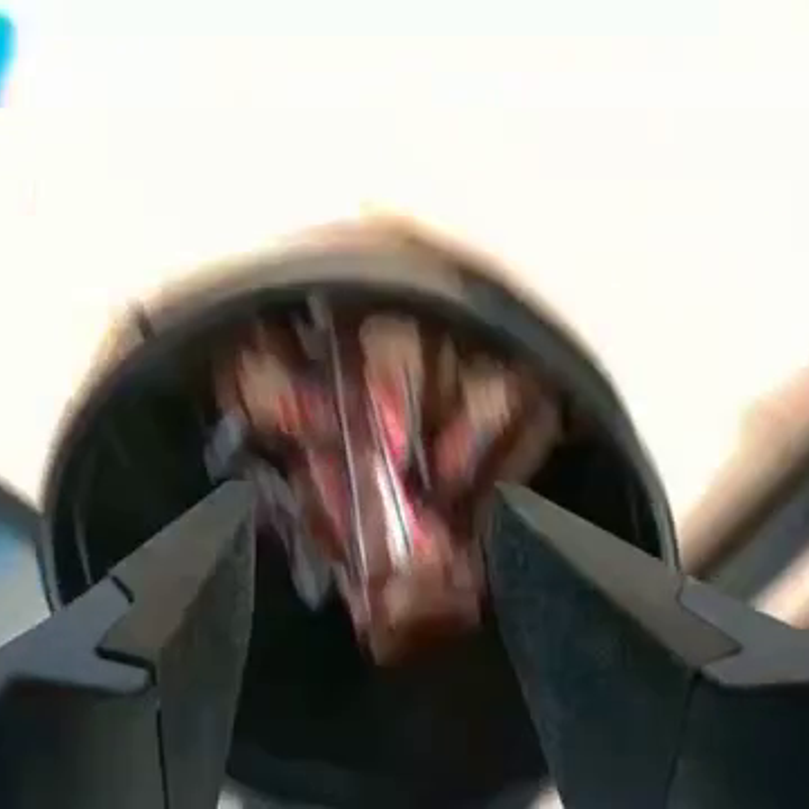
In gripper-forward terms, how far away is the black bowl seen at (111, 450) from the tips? Still 2.6 in.
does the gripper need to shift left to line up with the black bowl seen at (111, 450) yep
